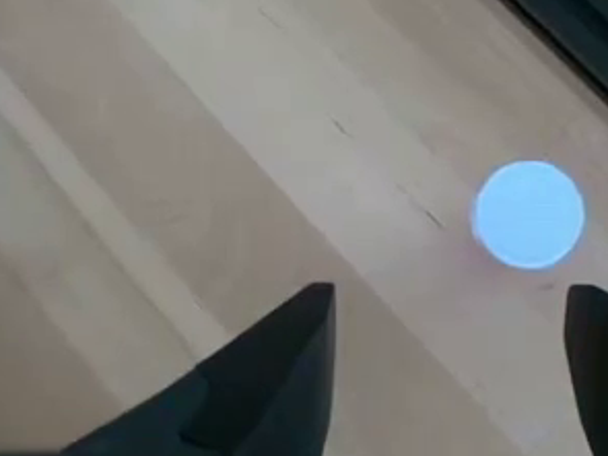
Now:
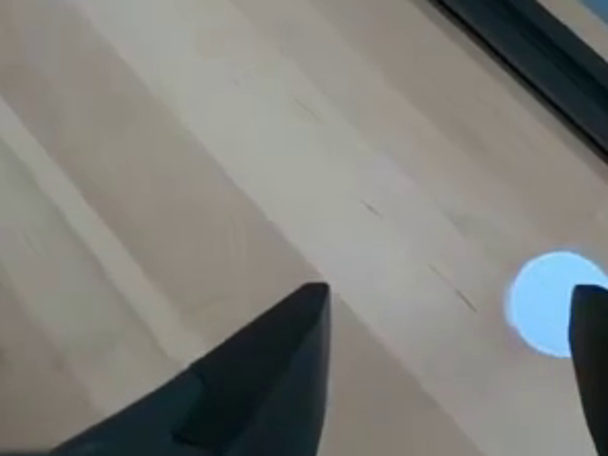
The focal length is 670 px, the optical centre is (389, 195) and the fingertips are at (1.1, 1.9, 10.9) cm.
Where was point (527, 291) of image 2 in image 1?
[497, 205]
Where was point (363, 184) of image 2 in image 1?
[331, 100]
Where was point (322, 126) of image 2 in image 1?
[288, 39]
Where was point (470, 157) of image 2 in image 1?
[441, 71]
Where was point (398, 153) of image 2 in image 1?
[367, 67]
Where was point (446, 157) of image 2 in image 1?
[416, 71]
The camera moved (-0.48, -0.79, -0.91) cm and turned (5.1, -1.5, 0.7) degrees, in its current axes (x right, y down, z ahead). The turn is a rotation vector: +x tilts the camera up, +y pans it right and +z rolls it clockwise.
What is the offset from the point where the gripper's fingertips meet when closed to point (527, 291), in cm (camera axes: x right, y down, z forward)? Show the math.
Match in image 1: (497, 205)
Lens distortion: small
Corrected for the turn = (497, 205) rotated by (-5.1, 1.5, -0.7) degrees = (516, 264)
Disparity in y = 264 − 291 = -27 px
Pixels from centre = 264 − 195 = 69 px
Depth = (focal length × move down − pixels from centre × move ahead) / disparity = (670 × (-0.79) − 69 × (-0.91)) / (-27) = (-529.3 − (-62.79)) / (-27) = -466.51 / (-27) = 17.3 cm
Right of the camera = (x − centre x) × depth / focal length = (527 − 389) × 17.3 / 670 = 3.6 cm
Down from the camera = (y − centre y) × depth / focal length = (291 − 195) × 17.3 / 670 = 2.5 cm
Offset = (right, down, depth) − fingertips = (3.6, 2.5, 17.3) − (1.1, 1.9, 10.9) = (2.5, 0.6, 6.4) cm
Between the fingers? no
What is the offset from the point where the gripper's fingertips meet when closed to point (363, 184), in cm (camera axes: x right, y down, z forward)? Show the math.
Match in image 1: (331, 100)
Lens distortion: small
Corrected for the turn = (331, 100) rotated by (-5.1, 1.5, -0.7) degrees = (348, 161)
Disparity in y = 161 − 184 = -23 px
Pixels from centre = 161 − 195 = -34 px
Depth = (focal length × move down − pixels from centre × move ahead) / disparity = (670 × (-0.79) − (-34) × (-0.91)) / (-23) = (-529.3 − 30.94) / (-23) = -560.24 / (-23) = 24.4 cm
Right of the camera = (x − centre x) × depth / focal length = (363 − 389) × 24.4 / 670 = -0.9 cm
Down from the camera = (y − centre y) × depth / focal length = (184 − 195) × 24.4 / 670 = -0.4 cm
Offset = (right, down, depth) − fingertips = (-0.9, -0.4, 24.4) − (1.1, 1.9, 10.9) = (-2.0, -2.3, 13.5) cm
Between the fingers? no
